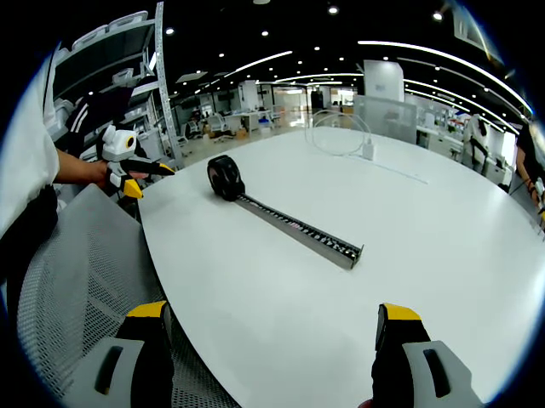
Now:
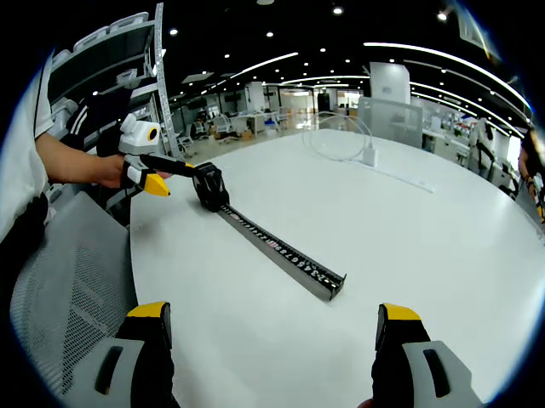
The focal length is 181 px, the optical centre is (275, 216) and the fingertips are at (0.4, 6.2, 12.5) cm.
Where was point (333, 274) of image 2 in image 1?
[352, 246]
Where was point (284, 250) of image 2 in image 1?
[306, 229]
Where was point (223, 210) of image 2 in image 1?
[240, 199]
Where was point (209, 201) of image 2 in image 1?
[226, 191]
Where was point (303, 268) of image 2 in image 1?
[325, 243]
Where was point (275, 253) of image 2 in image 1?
[298, 233]
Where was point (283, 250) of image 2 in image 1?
[304, 230]
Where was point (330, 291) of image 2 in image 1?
[351, 260]
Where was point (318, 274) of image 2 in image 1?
[338, 247]
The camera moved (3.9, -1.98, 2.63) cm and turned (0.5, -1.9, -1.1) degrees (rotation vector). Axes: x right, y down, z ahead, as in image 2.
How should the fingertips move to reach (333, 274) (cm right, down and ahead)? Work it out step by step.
In image 1: (352, 246)
Lens distortion: too large to triangulate
Estimated depth ≈ 17.6 cm
Right of the camera ≈ 6.1 cm
Down from the camera ≈ 6.1 cm
Offset = (right, down, depth) − fingertips = (6.1, 6.1, 17.6) − (0.4, 6.2, 12.5) = (5.7, -0.1, 5.1) cm
Between the fingers? no
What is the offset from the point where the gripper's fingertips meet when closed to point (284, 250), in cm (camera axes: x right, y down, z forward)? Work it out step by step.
In image 1: (306, 229)
Lens distortion: small
With the camera's turn undone = (306, 229) rotated by (-0.5, 1.9, 1.1) degrees = (312, 231)
Shift in x = 312 − 284 = 28 px
Pixels from centre = 312 − 275 = 37 px
Depth = (focal length × move right − pixels from centre × move ahead) / shift = (181 × 3.9 − 37 × 2.63) / 28 = (705.9 − 97.31) / 28 = 608.59 / 28 = 21.7 cm
Right of the camera = (x − centre x) × depth / focal length = (284 − 275) × 21.7 / 181 = 1.1 cm
Down from the camera = (y − centre y) × depth / focal length = (250 − 216) × 21.7 / 181 = 4.1 cm
Offset = (right, down, depth) − fingertips = (1.1, 4.1, 21.7) − (0.4, 6.2, 12.5) = (0.7, -2.1, 9.2) cm
Between the fingers? no
